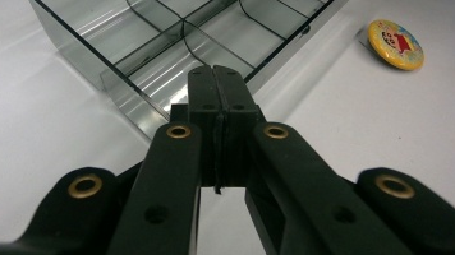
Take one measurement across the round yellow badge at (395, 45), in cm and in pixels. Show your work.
Physical size ≈ 4.4 cm
Endpoints: (369, 23), (420, 66)
Size in pixels = sqrt((420 - 369)^2 + (66 - 23)^2) = 67 px
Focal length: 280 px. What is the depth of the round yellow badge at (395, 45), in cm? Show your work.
Distance = focal length * physical size / size in pixels = 280 * 4.4 / 67 = 18.4 cm
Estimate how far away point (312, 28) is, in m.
0.164
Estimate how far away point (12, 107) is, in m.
0.159
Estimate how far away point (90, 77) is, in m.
0.162
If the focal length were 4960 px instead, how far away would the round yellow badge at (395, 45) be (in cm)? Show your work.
Distance = focal length * physical size / size in pixels = 4960 * 4.4 / 67 = 325.7 cm
